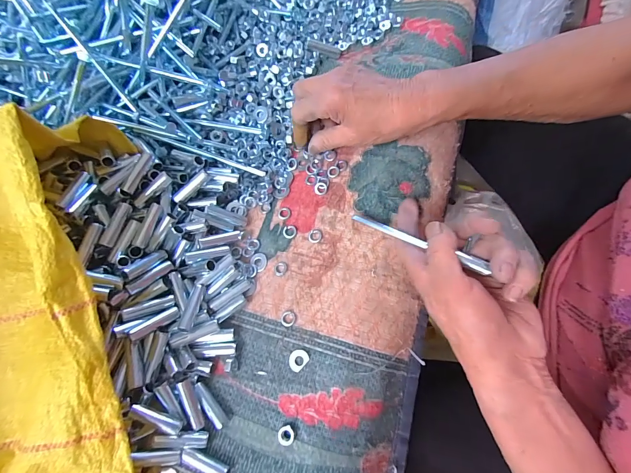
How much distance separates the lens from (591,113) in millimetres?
300

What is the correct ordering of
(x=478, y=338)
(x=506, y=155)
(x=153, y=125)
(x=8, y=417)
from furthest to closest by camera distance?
(x=506, y=155)
(x=153, y=125)
(x=8, y=417)
(x=478, y=338)

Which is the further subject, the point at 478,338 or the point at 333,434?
the point at 333,434

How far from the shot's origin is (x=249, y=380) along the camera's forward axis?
27.9cm

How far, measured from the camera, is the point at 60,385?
21.6cm

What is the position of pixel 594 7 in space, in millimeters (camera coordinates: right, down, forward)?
(526, -433, 595)

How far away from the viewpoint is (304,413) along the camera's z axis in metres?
0.260

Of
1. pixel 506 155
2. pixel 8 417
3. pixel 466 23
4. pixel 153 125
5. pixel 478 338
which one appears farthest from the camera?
pixel 506 155

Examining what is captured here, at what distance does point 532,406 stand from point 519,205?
33.3 cm

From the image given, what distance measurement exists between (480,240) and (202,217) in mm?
252

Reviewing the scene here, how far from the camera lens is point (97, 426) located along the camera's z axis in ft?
0.715

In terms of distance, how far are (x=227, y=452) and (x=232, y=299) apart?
12.5 cm

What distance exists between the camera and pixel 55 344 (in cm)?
22.8

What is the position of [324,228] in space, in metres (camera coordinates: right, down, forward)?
(0.009, -0.008, 0.318)

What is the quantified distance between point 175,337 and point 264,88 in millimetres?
284

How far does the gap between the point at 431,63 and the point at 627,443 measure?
1.188 ft

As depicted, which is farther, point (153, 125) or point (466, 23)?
point (466, 23)

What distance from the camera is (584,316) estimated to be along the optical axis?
10.84 inches

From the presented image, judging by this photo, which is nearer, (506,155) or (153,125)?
(153,125)

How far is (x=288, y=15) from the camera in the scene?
0.382m

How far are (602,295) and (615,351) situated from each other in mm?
55

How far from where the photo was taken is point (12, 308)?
244 millimetres

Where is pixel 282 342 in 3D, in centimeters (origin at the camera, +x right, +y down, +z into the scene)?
(-3.0, 9.6, 28.6)
